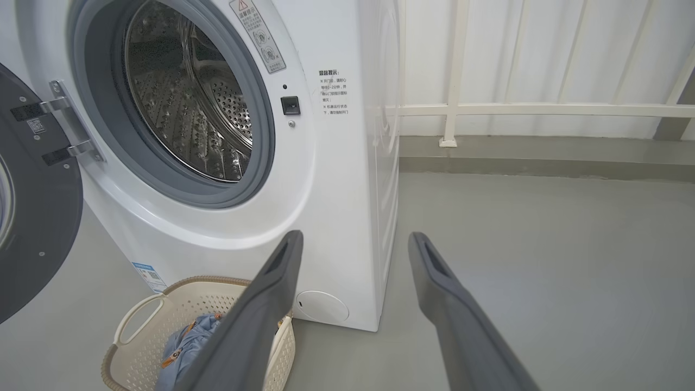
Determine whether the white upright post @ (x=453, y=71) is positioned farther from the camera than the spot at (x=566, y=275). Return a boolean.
True
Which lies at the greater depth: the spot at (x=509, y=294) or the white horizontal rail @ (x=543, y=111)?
The white horizontal rail @ (x=543, y=111).
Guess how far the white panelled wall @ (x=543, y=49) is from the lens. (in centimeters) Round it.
84 centimeters.
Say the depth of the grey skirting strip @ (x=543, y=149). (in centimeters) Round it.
96 centimeters.
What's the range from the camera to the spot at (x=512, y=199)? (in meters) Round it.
0.85 meters.
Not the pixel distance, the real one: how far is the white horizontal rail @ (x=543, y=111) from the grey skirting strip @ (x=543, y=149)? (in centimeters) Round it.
14 centimeters.
